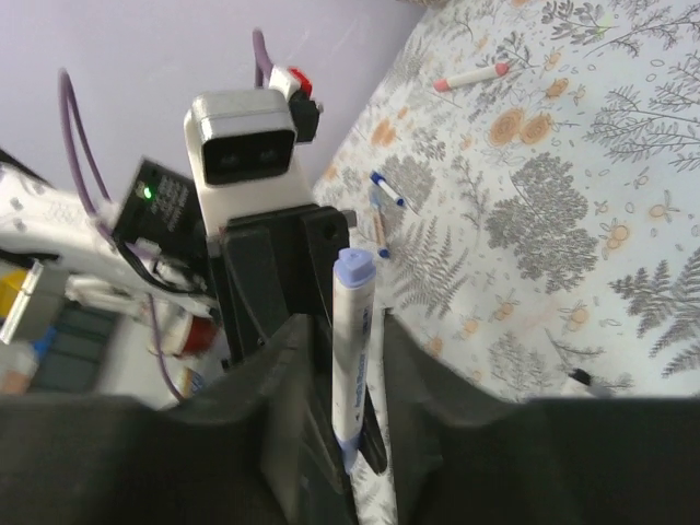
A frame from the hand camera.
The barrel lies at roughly 5.7 inches from the camera.
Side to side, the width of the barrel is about 0.5 inches.
